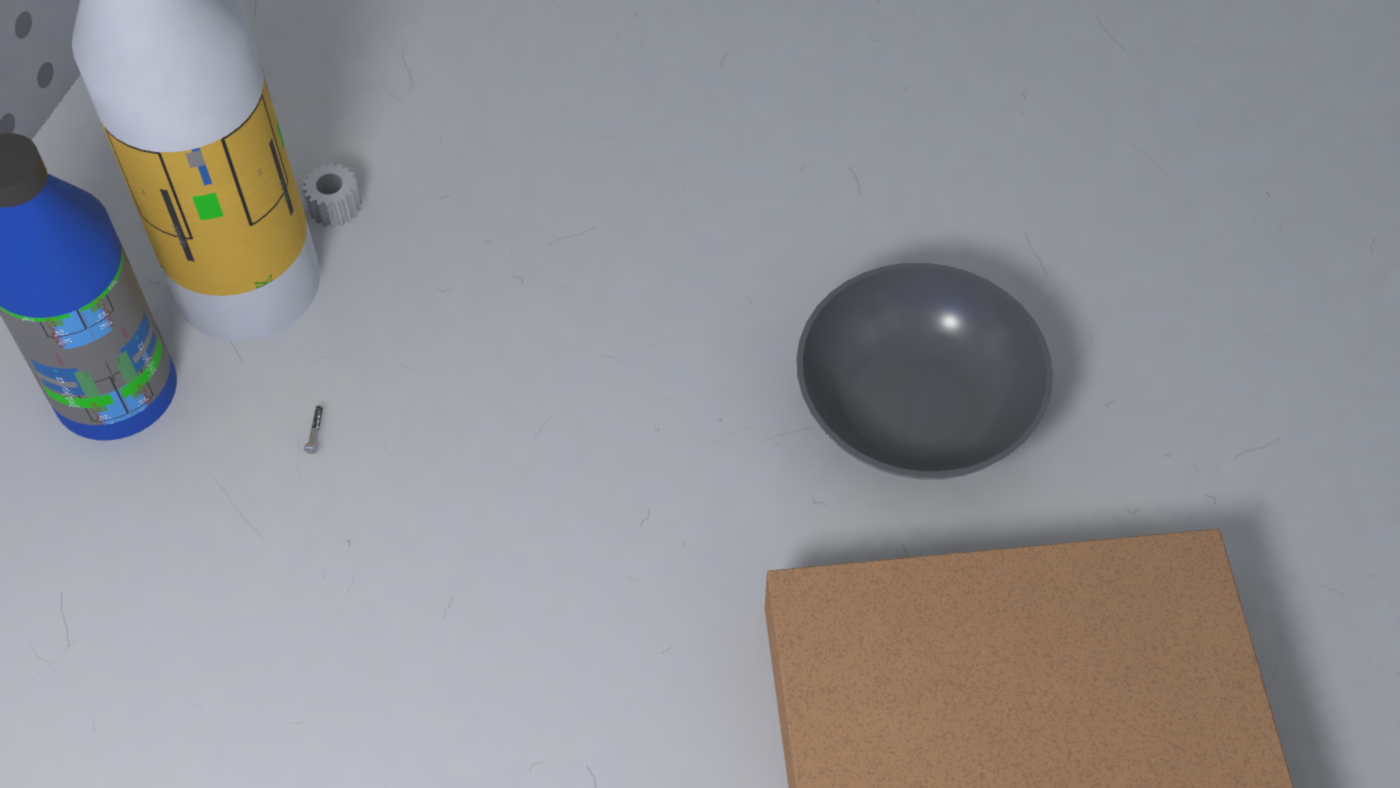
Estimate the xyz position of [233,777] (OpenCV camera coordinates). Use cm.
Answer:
(-20.7, 17.1, 83.1)

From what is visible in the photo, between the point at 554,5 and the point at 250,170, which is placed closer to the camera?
the point at 250,170

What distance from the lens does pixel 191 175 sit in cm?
84.4

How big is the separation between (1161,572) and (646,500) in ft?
0.801

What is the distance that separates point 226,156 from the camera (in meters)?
0.844

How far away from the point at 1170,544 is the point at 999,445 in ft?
0.322

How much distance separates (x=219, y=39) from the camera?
80.3cm

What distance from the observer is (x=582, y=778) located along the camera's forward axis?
32.71 inches

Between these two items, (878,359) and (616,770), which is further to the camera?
(878,359)

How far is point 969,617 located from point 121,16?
0.445m

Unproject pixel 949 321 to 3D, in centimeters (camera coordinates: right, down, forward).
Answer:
(12.6, -3.7, 94.7)

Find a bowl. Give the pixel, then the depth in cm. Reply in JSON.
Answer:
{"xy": [924, 370], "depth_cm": 94.1}

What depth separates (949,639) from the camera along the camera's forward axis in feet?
2.697

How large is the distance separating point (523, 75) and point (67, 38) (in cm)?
48.1

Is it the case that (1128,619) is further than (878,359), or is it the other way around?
(878,359)

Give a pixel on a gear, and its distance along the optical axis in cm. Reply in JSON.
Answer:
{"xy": [332, 195], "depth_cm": 98.2}

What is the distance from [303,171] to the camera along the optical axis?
3.332ft

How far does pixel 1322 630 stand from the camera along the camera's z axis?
86.9 cm

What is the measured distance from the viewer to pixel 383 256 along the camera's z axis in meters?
0.985
